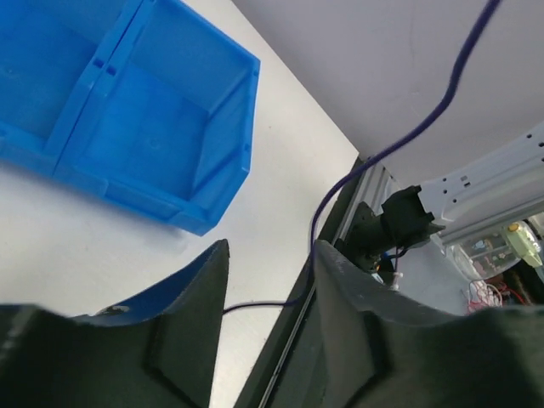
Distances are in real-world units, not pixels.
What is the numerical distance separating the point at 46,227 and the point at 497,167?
51.3 centimetres

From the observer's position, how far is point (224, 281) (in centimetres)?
14.3

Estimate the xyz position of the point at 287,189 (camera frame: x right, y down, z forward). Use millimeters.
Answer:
(22, -32, 549)

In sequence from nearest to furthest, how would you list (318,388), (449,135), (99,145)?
(99,145)
(318,388)
(449,135)

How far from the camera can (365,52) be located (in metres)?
0.719

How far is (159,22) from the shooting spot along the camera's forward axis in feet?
1.296

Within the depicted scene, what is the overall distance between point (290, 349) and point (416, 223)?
25.8cm

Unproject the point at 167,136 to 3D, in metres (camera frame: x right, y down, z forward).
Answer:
(-0.137, -0.093, 0.427)

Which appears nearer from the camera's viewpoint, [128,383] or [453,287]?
[128,383]

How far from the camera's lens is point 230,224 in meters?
0.435

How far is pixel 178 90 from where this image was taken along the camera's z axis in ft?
1.545

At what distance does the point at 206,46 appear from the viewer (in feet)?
1.376

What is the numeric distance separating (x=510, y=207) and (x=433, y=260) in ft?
0.682

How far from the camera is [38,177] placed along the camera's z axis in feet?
1.006

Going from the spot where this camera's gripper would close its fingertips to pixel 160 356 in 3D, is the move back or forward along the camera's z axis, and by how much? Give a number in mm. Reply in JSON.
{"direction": "back", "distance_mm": 86}

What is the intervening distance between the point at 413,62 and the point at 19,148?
707 millimetres

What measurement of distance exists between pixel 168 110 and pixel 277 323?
12.38 inches

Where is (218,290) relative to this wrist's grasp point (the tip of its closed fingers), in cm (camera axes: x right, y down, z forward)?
(-1.9, 1.3, -2.6)

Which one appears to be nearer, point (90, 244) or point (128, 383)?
point (128, 383)

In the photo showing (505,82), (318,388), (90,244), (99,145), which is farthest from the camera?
(505,82)

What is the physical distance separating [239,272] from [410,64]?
1.913 feet

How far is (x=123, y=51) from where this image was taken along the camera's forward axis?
0.293m

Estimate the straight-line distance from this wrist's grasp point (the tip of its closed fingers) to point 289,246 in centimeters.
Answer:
34.5

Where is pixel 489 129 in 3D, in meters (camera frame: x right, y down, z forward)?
(0.456, -0.168, 0.699)

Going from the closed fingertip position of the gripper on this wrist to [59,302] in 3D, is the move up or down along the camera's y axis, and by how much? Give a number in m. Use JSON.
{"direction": "down", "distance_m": 0.060}

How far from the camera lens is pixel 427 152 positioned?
2.557 ft

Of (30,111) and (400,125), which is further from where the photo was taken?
(400,125)
